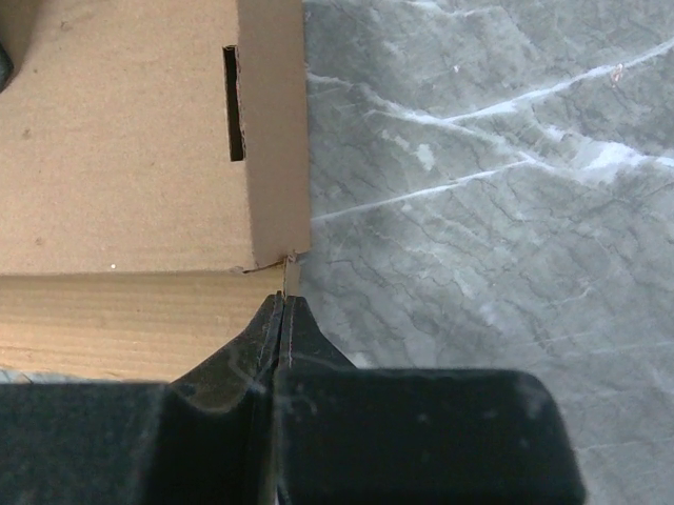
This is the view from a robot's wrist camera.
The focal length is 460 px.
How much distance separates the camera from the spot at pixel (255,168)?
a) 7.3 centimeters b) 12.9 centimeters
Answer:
b
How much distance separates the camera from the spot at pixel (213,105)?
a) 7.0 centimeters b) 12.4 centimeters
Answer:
b
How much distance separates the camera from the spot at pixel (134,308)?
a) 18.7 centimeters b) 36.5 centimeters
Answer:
a
